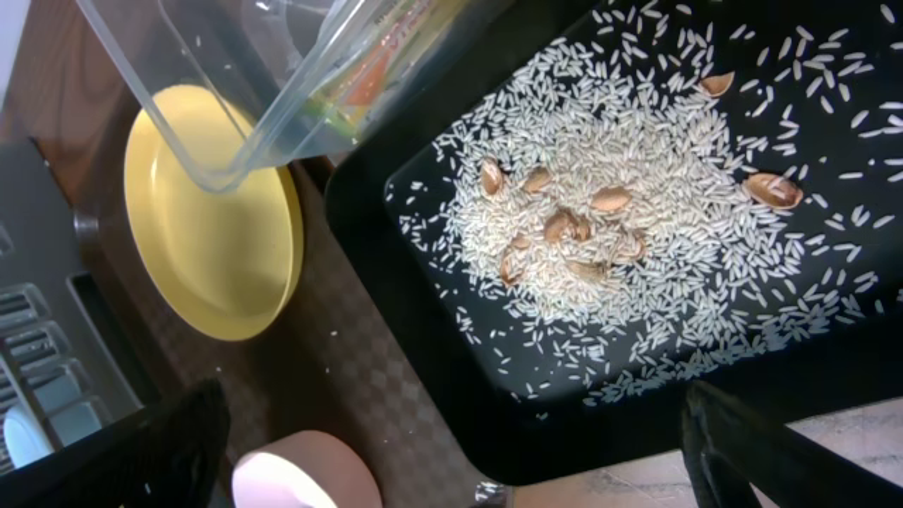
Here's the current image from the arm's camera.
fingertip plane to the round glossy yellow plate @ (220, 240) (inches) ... 9.9
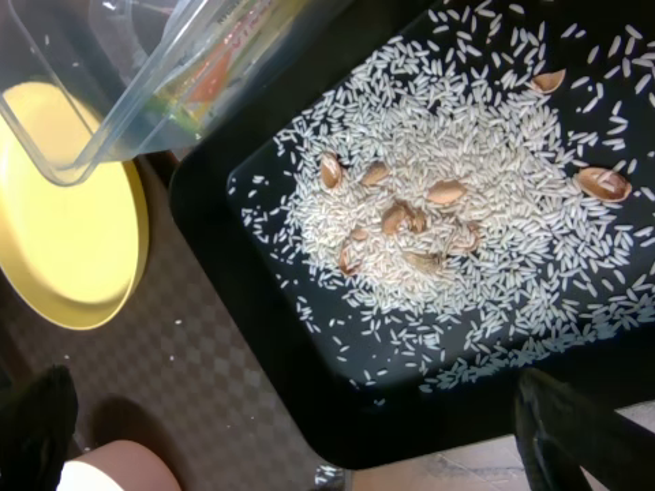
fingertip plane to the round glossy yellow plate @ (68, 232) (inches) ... 9.9
